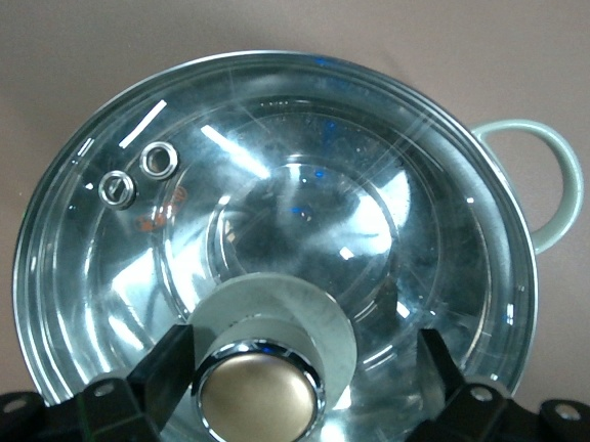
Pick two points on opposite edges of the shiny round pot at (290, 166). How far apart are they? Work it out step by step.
True span ~ 21.8 cm
Opposite edges: (28, 206), (536, 281)
Apparent span = sqrt((536 - 28)**2 + (281 - 206)**2) = 514 px
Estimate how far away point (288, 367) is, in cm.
12.5
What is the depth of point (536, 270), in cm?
16.8
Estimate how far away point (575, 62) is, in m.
0.288
